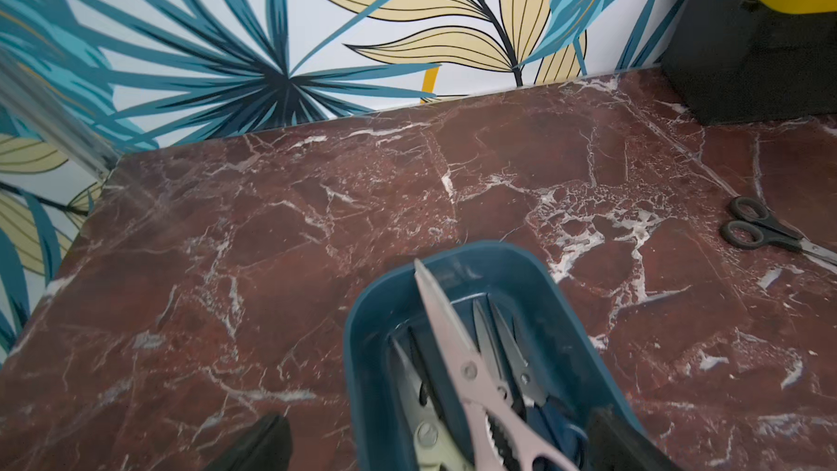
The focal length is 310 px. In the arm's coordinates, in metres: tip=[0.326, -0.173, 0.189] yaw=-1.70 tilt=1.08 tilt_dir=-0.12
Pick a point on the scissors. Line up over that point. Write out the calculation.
Scissors: pixel (755, 222)
Where the gripper would land: (443, 456)
Error right in the image ~ 0.327 m
Error up in the image ~ 0.189 m
Image right, in the arm's axes = (cos(yaw), sin(yaw)) = (cos(-1.70), sin(-1.70)) = (-0.129, -0.992)
Image up, in the arm's axes = (-sin(yaw), cos(yaw)) = (0.992, -0.129)
Move = error right * image right + error up * image up = 0.327 * (-0.129, -0.992) + 0.189 * (0.992, -0.129) = (0.145, -0.349) m
New position = tip + move = (0.326, -0.173) + (0.145, -0.349) = (0.471, -0.522) m
Distance to move = sqrt(0.145**2 + (-0.349)**2) = 0.378 m
Lined up to begin with (within 0.02 m)? 0.378 >= 0.02, so no
